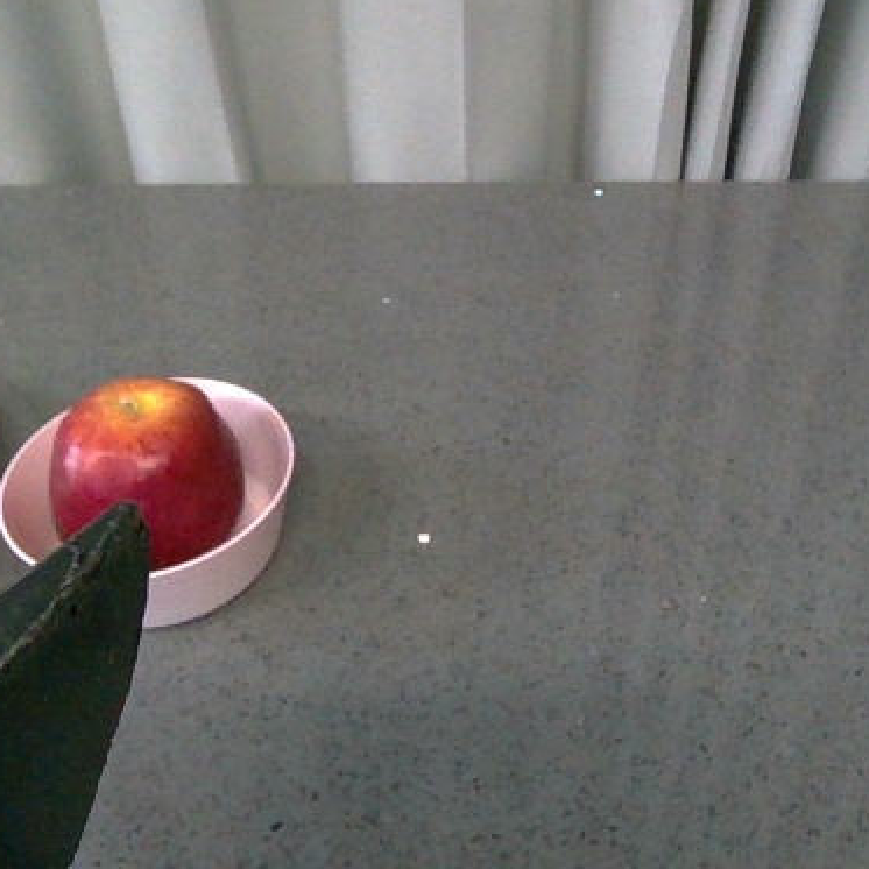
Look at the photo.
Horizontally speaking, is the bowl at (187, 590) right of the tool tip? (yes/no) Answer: No.
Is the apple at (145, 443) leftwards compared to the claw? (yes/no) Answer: Yes.
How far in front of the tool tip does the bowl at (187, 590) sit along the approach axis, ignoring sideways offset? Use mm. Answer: 185
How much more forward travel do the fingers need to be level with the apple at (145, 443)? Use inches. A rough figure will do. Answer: 8
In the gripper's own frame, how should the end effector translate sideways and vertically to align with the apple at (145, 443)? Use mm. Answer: left 128, down 151
